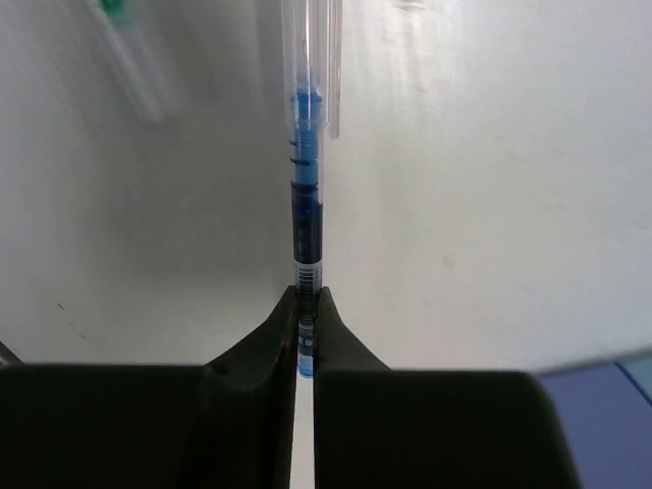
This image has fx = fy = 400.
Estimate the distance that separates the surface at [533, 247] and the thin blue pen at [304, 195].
11.6 centimetres
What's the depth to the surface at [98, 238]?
15.7 centimetres
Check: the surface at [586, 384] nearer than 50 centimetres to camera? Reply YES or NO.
YES
